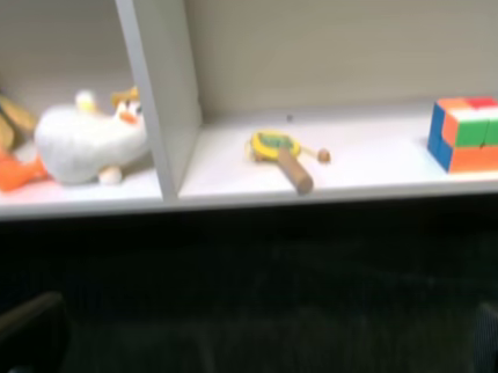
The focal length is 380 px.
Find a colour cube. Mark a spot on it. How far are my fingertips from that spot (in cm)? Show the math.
Where the fingertips would meet: at (250, 322), depth ≈ 9.7 cm
Colour cube: at (474, 130), depth ≈ 31.5 cm
Ahead = object depth - fingertip depth = 31.5 - 9.7 = 21.8 cm
Right of the fingertips ≈ 18.7 cm
Down from the fingertips ≈ -8.3 cm
Distance = √(ahead² + right² + down²) = √(21.8² + 18.7² + (-8.3)²) = 29.9 cm
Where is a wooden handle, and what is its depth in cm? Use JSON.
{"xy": [295, 173], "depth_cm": 34.0}
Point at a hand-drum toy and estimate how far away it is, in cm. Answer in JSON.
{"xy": [272, 147], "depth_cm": 38.1}
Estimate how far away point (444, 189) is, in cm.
32.8
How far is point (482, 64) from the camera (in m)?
0.47
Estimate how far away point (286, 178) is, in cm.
35.2
